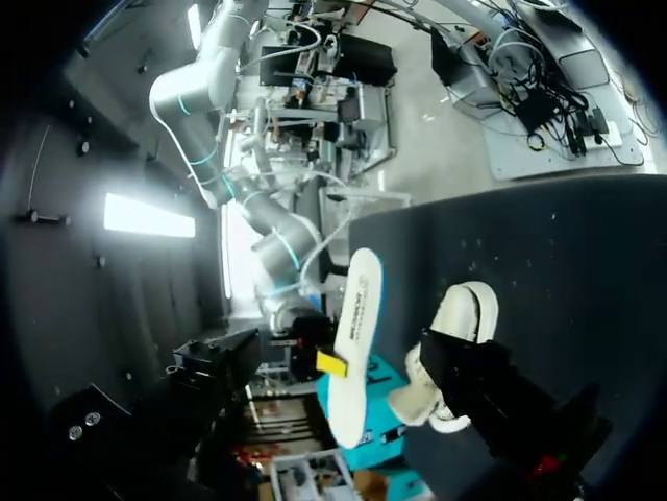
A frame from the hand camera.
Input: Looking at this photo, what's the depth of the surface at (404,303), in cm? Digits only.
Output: 47.0
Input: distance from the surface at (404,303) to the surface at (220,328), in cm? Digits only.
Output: 579.0
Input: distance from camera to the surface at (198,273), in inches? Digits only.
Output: 181.7
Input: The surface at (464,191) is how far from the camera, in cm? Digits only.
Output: 107.6
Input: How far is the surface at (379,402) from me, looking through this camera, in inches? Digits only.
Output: 15.9
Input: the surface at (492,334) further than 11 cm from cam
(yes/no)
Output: Yes.
